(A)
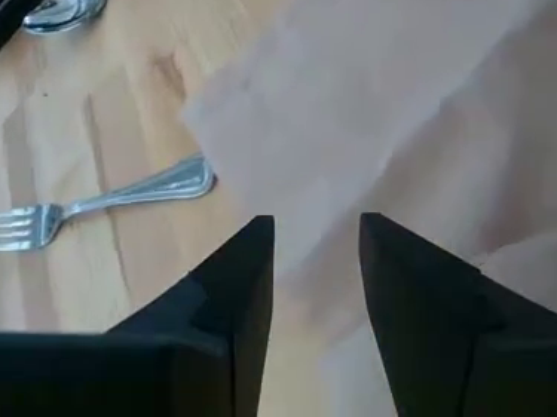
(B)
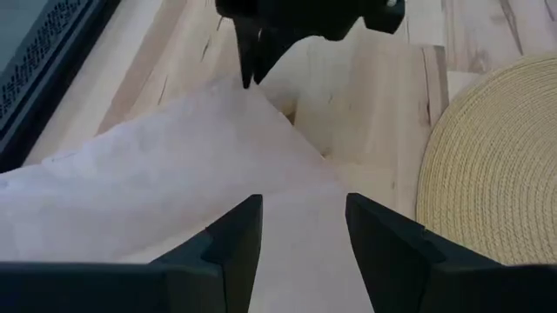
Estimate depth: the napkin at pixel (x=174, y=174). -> 9.1 inches
